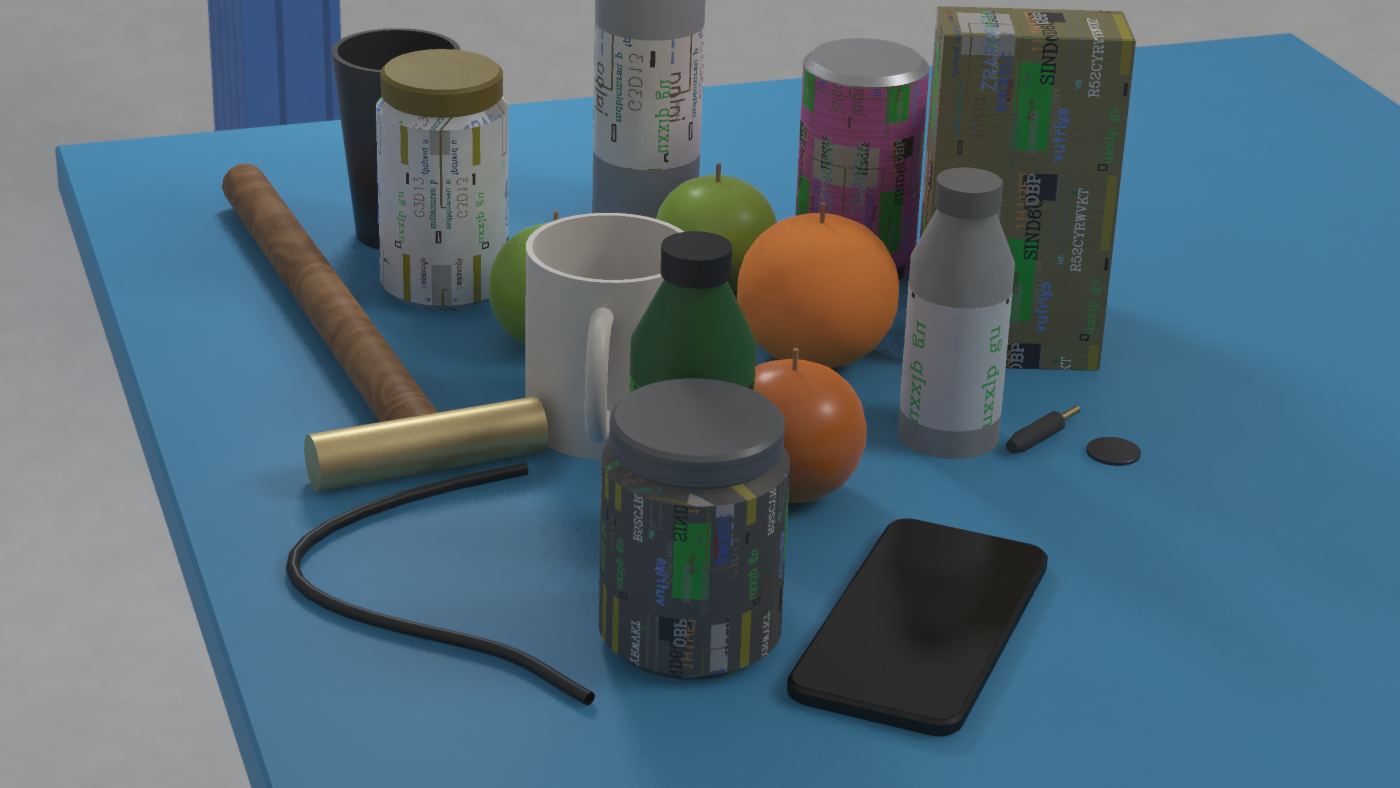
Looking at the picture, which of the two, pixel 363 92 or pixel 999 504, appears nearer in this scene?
pixel 999 504

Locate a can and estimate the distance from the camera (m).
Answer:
(864, 138), 1.415 m

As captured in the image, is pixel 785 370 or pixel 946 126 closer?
pixel 785 370

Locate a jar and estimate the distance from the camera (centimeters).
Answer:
[693,528], 108.1 centimeters

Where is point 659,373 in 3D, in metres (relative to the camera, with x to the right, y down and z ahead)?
(-0.017, -0.009, 1.149)

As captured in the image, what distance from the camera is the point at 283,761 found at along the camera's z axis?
106.1cm

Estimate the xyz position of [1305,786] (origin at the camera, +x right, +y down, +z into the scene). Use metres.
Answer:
(0.237, 0.154, 1.068)

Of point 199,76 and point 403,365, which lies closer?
point 403,365

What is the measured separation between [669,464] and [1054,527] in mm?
244

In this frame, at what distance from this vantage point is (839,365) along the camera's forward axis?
1.362 m

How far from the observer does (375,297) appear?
1.435 m

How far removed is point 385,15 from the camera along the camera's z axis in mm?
4294

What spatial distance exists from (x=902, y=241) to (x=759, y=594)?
15.34 inches

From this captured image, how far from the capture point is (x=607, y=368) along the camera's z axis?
1.230 m

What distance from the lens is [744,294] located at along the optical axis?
1.355m

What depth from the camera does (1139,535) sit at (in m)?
1.238

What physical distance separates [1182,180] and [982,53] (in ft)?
1.126

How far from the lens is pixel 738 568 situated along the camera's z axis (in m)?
1.095

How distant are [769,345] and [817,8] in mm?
3095
